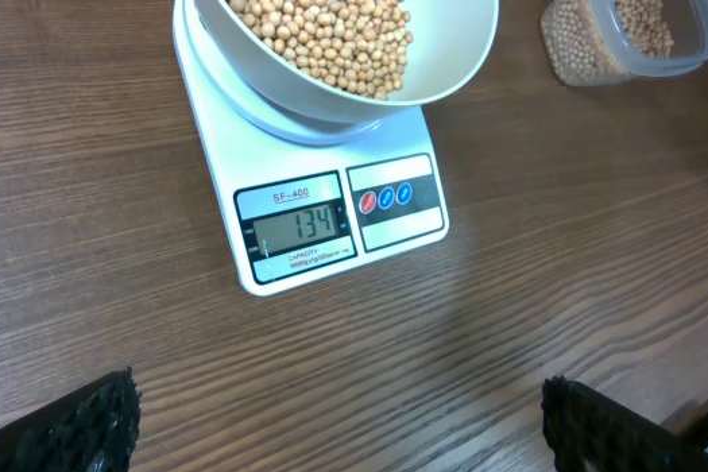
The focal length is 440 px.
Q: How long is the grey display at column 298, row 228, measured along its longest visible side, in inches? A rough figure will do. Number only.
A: 2
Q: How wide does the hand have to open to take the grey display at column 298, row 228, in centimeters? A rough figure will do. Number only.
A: 2
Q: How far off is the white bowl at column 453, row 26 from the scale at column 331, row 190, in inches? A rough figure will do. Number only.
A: 5
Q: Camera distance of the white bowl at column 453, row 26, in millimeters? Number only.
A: 258
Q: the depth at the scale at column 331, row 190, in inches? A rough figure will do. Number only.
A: 11
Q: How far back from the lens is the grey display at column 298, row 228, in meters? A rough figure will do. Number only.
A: 0.26
